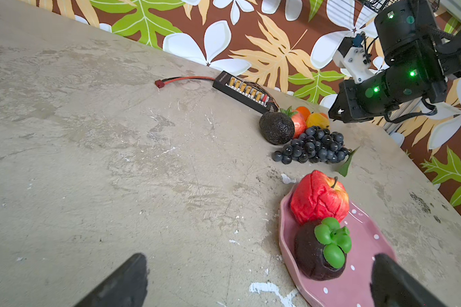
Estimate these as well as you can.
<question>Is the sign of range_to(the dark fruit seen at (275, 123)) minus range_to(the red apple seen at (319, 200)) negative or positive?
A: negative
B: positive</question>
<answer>B</answer>
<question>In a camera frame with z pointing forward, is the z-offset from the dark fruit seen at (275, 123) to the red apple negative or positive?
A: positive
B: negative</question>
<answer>B</answer>
